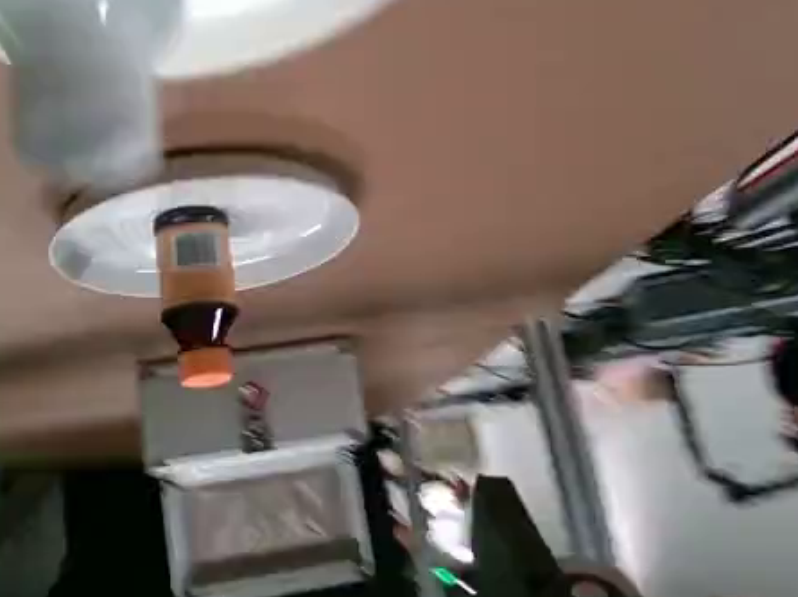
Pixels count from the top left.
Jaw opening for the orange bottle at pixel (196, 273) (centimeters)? 4.1cm
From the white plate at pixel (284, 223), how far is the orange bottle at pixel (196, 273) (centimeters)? 8.1cm
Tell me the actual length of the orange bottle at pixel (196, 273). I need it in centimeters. 10.3cm
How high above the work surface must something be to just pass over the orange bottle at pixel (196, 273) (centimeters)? 10.0cm
